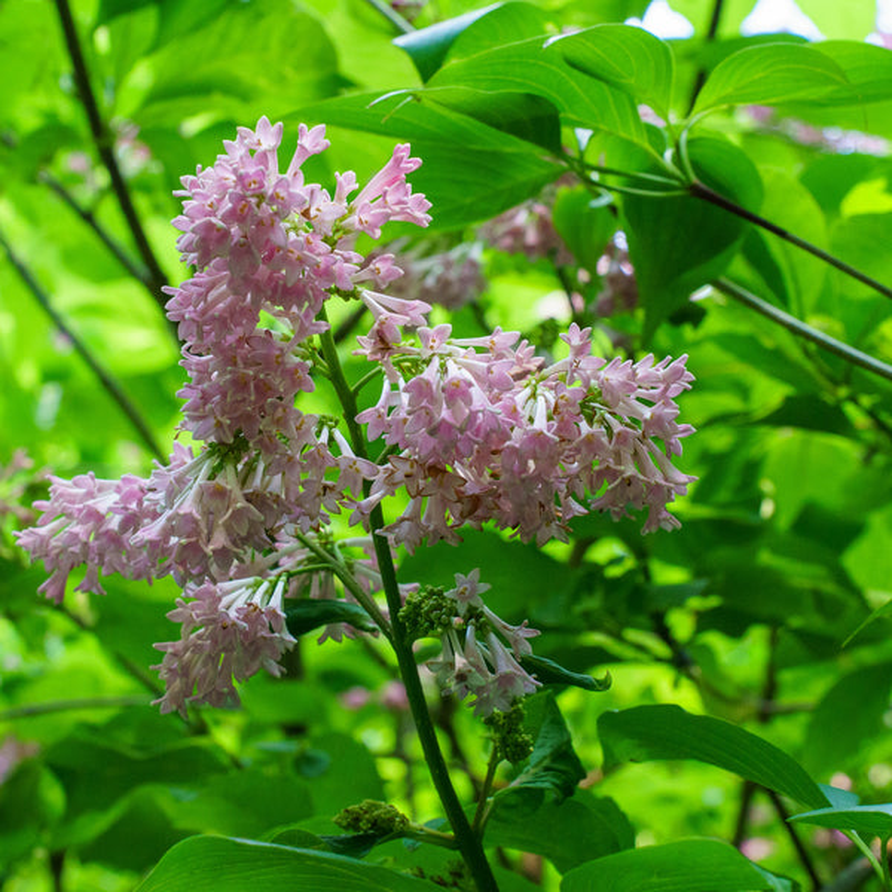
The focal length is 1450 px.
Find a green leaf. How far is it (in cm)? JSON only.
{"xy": [448, 153], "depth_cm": 42.4}
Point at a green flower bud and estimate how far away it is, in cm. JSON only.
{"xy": [372, 818], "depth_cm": 33.6}
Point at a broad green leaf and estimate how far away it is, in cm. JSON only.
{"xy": [268, 870], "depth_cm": 30.9}
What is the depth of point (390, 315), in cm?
32.2
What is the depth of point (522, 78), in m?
0.390
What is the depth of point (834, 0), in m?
0.601
